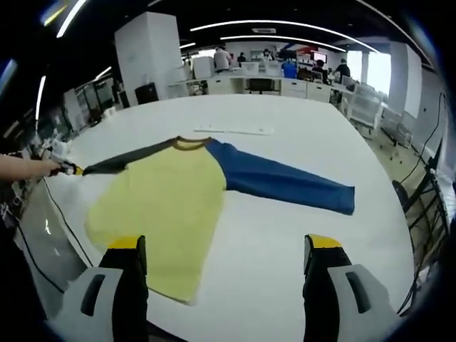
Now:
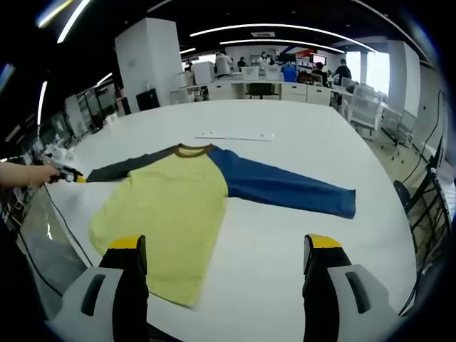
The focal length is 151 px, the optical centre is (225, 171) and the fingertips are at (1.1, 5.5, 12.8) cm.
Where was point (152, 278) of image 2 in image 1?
[150, 274]
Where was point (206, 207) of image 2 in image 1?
[204, 200]
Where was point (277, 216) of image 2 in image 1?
[275, 210]
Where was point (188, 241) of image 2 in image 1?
[185, 234]
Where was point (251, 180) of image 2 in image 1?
[250, 174]
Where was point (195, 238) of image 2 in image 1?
[193, 232]
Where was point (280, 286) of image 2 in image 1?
[278, 282]
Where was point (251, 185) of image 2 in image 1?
[249, 179]
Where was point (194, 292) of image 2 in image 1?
[191, 287]
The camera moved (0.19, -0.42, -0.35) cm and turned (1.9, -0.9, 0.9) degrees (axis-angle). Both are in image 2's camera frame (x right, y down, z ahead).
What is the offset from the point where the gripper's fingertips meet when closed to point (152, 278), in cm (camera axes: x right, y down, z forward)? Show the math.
Same point in image 1: (150, 274)
Lens distortion: too large to triangulate
Depth ≈ 18.9 cm
Right of the camera ≈ -12.5 cm
Down from the camera ≈ 18.6 cm
From the fingertips = (right, down, depth) − fingertips = (-12.5, 18.6, 18.9) − (1.1, 5.5, 12.8) = (-13.6, 13.1, 6.1) cm
Between the fingers? no
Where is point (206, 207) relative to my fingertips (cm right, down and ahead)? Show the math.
Same point in image 1: (204, 200)
Lens distortion: small
With the camera's turn undone = (204, 200) rotated by (-1.9, 0.9, -0.9) degrees = (207, 205)
Disparity in y = 205 − 207 = -2 px, too small to triangulate
Depth ≈ 30.4 cm
Right of the camera ≈ -3.9 cm
Down from the camera ≈ 7.5 cm
From the fingertips = (right, down, depth) − fingertips = (-3.9, 7.5, 30.4) − (1.1, 5.5, 12.8) = (-5.0, 2.0, 17.6) cm
Between the fingers? no
